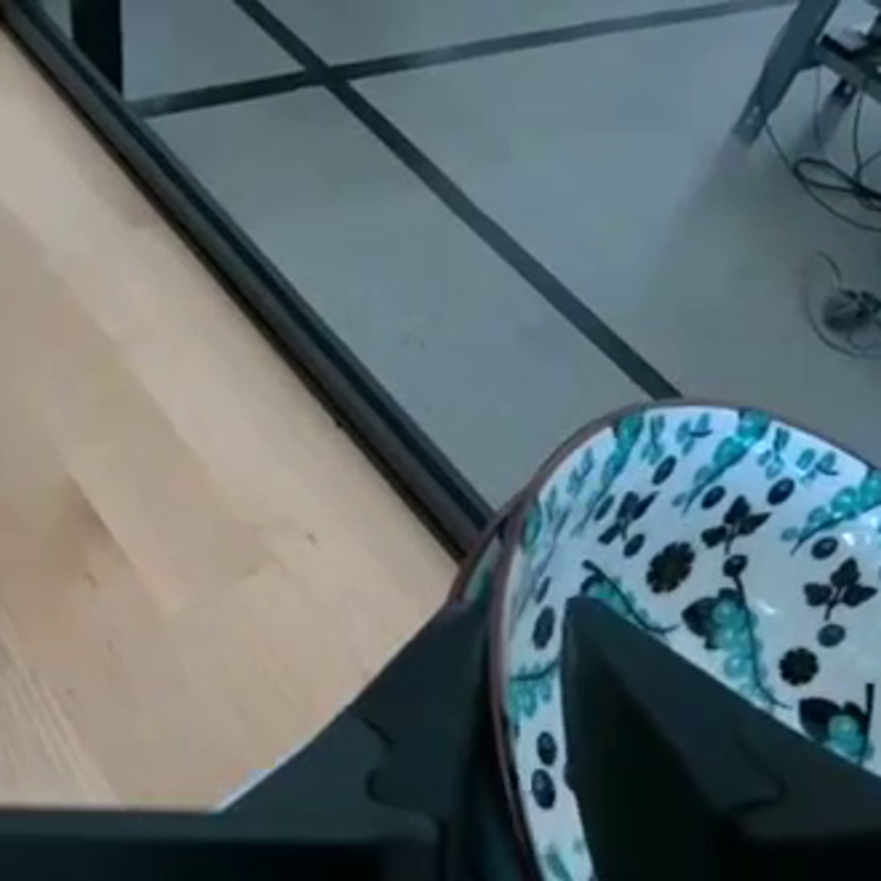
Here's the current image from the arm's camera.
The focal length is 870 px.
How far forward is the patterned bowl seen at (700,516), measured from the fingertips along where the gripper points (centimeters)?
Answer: About 5.4 cm
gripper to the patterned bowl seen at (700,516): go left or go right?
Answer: Right
